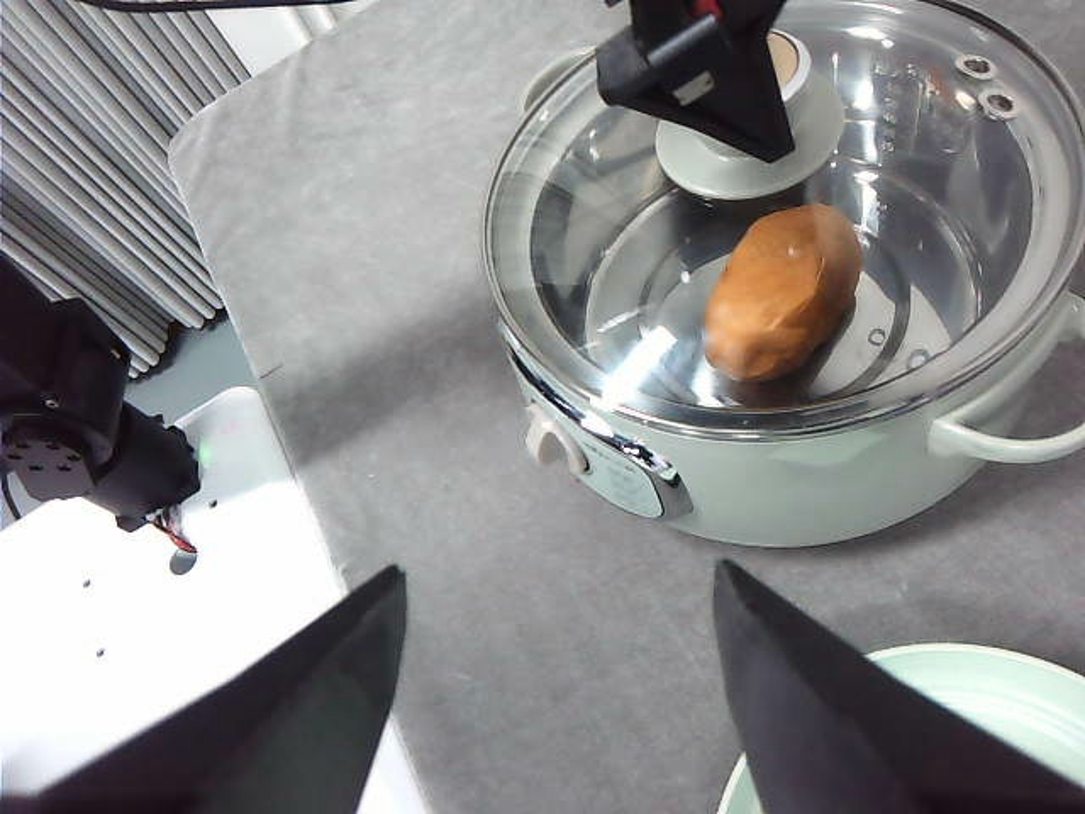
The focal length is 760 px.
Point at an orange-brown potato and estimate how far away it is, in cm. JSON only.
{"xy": [782, 297], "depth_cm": 33.1}
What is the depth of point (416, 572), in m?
0.43
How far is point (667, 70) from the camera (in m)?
0.25
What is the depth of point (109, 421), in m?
0.42
